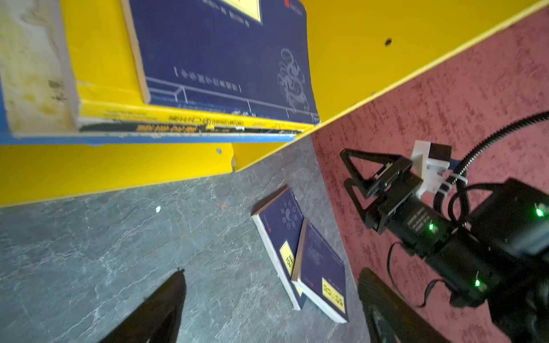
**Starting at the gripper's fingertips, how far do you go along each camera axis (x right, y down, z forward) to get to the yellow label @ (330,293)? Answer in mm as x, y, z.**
124, 192, 313

